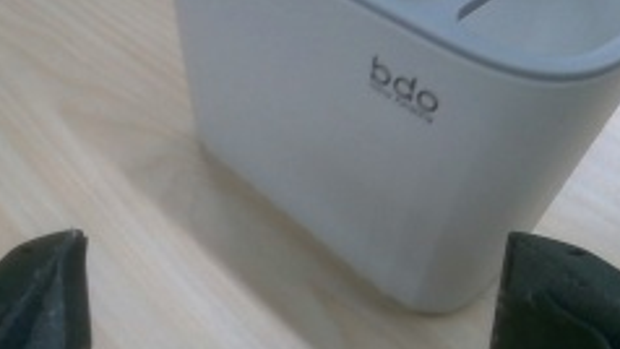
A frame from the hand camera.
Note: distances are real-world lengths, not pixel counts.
The spot at pixel 303,264 and the spot at pixel 222,227 sit about 4cm from each other.
Of the spot at pixel 42,274 and the spot at pixel 136,11, nearest the camera position is the spot at pixel 42,274.
Comparing the spot at pixel 592,115 with the spot at pixel 222,227, the object at greater depth is the spot at pixel 222,227.
Looking at the spot at pixel 175,175 and the spot at pixel 379,334, what sits nearer the lens is the spot at pixel 379,334.
